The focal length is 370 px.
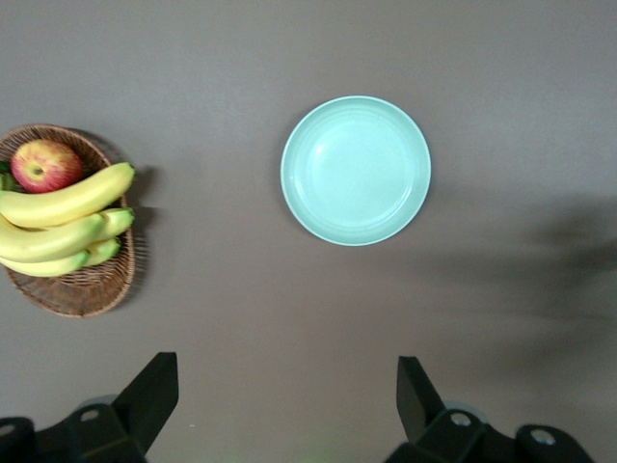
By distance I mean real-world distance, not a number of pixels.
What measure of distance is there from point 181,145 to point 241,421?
1.504ft

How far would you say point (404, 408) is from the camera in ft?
0.455

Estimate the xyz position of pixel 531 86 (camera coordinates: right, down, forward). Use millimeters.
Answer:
(290, -196, 487)

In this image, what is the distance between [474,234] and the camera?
1.759ft

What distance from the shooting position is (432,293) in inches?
22.03

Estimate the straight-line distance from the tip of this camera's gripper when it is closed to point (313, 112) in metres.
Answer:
0.385

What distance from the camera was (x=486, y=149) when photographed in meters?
0.509

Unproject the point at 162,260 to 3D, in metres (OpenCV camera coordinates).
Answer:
(-0.227, 0.038, 0.567)

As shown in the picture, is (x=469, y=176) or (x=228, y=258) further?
(x=228, y=258)

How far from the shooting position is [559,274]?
1.785ft

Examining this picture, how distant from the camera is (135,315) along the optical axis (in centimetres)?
59.1

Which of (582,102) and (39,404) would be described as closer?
(582,102)

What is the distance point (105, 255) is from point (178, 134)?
19.8 cm

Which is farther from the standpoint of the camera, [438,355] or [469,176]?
[438,355]

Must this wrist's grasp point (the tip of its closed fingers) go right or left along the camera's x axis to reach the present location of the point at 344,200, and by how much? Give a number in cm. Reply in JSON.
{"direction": "right", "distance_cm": 5.7}

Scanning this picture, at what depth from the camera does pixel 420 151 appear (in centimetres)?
49.4

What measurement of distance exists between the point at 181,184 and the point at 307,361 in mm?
333

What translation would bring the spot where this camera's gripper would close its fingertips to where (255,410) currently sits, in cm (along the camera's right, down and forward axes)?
(-8.3, 23.0, 45.9)

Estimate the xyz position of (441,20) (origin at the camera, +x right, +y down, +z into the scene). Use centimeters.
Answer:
(16.6, -27.5, 47.4)

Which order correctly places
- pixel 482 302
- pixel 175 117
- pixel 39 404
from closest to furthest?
pixel 175 117, pixel 482 302, pixel 39 404

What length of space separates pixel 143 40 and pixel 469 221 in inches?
20.16

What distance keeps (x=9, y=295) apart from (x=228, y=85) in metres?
0.483

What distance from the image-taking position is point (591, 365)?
57.5 centimetres

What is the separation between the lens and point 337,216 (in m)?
0.532

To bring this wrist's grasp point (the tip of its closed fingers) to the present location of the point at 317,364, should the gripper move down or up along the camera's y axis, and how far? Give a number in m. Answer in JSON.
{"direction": "down", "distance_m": 0.143}

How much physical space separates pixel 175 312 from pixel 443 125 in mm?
483

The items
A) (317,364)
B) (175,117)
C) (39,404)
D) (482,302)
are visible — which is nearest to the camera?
(175,117)
